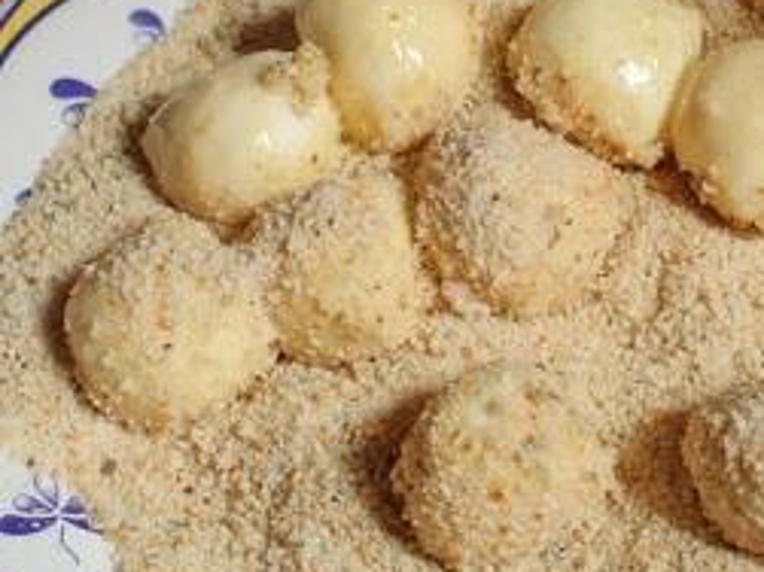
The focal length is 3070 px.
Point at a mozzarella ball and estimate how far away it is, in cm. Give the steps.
Location: (494, 467)
Edges: (433, 555), (552, 381)
Span in the image = sqrt((552 - 433)^2 + (555 - 381)^2) = 211 px
Physical span ≈ 2.7 cm
Distance from the camera = focal length * physical span / span in the image = 3070 * 2.7 / 211 = 39.3 cm
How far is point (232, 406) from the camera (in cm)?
41.7
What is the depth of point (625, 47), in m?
0.434
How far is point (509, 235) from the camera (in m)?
0.416
